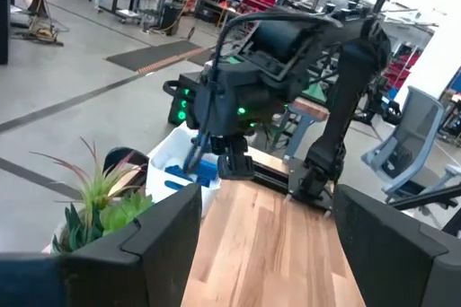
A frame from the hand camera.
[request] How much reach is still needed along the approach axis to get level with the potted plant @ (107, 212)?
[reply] 15.2 centimetres
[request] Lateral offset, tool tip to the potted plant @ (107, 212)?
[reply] 14.9 centimetres to the left
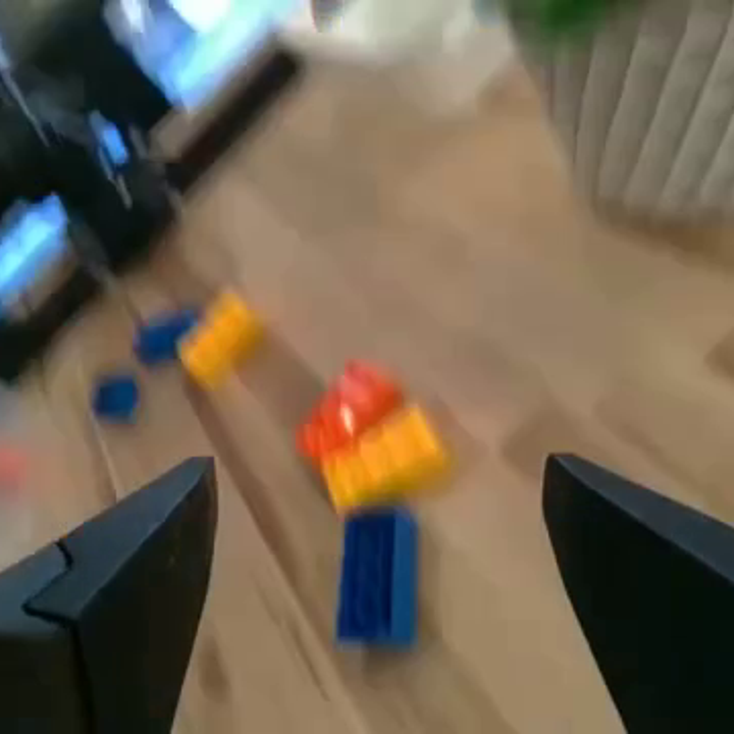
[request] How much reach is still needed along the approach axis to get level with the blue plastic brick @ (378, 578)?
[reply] 16.6 centimetres
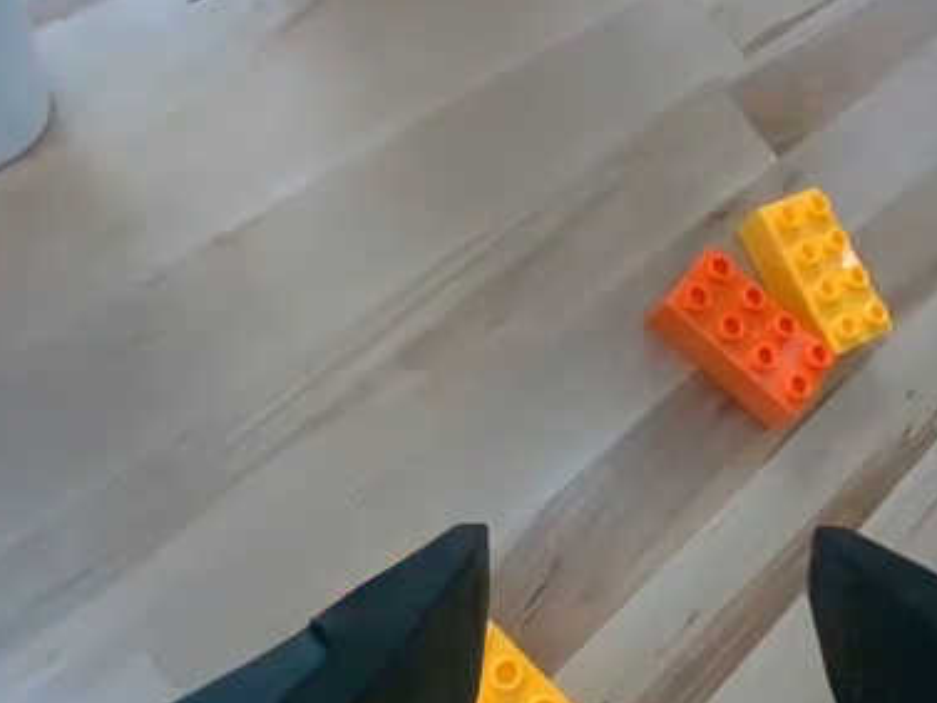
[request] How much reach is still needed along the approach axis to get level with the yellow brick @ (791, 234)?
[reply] 21.8 centimetres
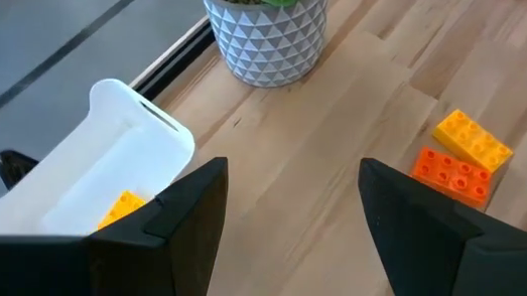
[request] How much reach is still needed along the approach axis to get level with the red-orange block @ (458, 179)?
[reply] 16.2 centimetres
